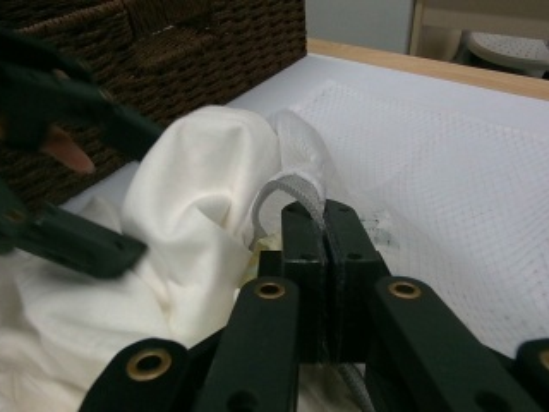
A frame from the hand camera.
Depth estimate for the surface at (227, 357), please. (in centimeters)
~5.3 cm
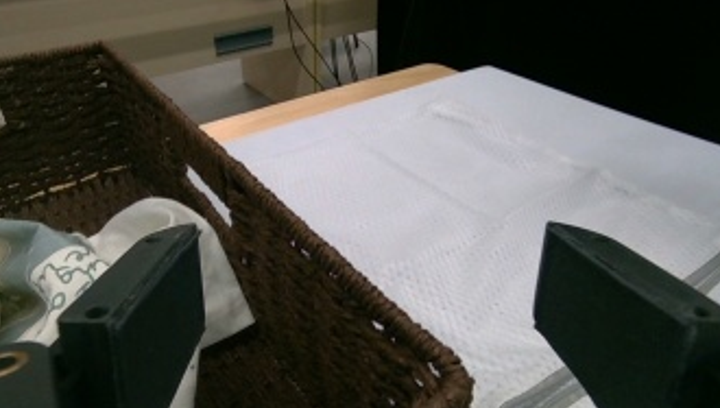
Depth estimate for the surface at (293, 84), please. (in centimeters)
~183.6 cm
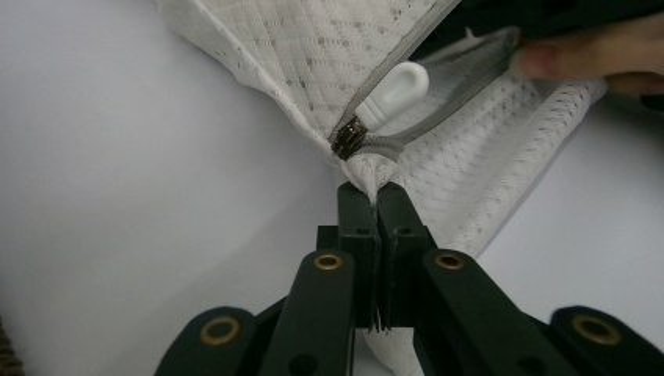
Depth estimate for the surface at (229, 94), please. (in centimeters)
~15.2 cm
